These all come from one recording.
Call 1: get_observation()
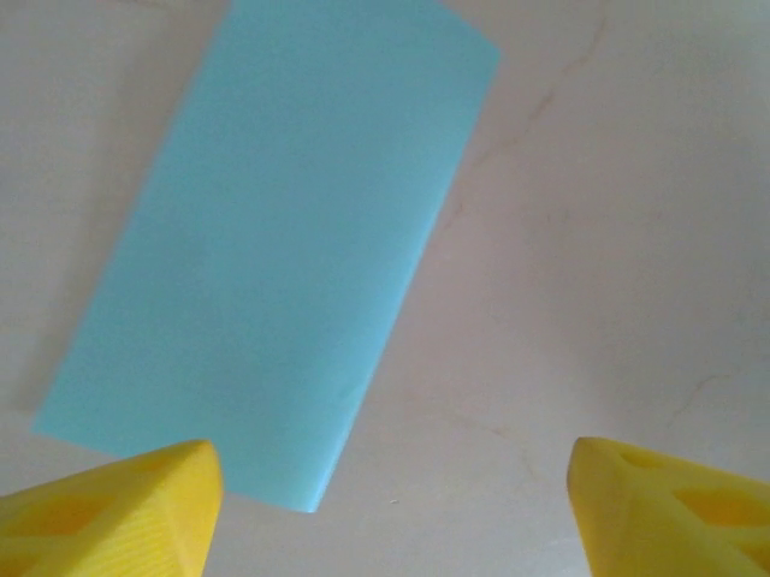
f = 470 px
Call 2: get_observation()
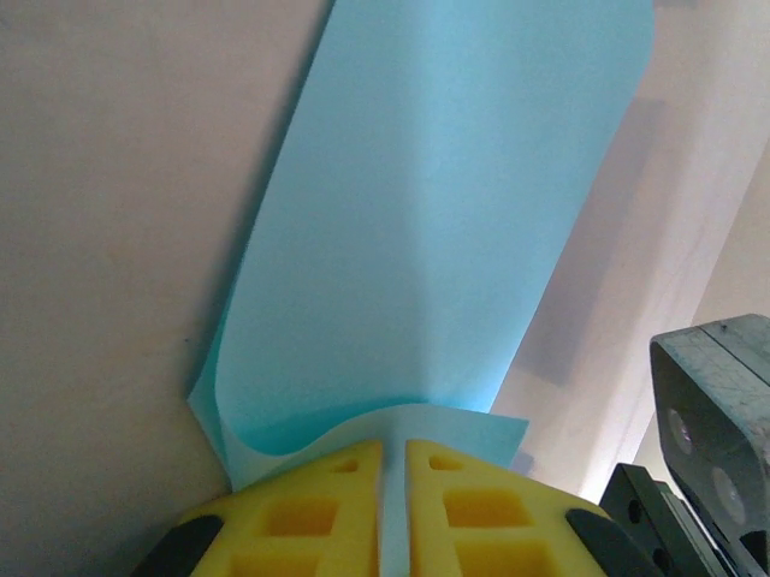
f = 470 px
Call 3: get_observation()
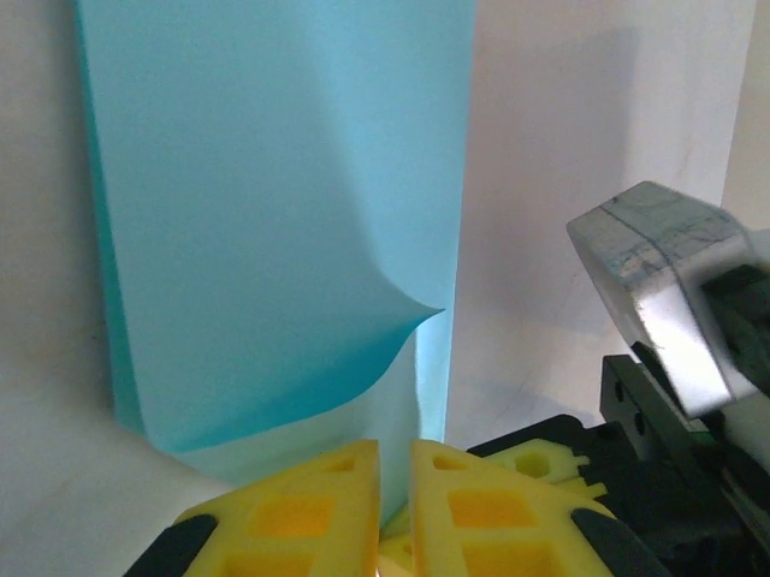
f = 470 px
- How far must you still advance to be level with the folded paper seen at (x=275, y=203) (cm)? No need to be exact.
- 2 cm more.
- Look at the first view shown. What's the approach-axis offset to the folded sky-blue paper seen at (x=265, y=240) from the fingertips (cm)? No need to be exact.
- 9 cm more.
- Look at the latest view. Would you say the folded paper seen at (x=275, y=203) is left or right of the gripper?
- Confirmed: left.
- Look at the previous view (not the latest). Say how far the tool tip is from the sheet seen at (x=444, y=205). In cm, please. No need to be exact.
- Around 5 cm, I'd say.
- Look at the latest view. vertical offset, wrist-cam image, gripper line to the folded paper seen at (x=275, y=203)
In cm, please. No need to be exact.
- Go 5 cm up.
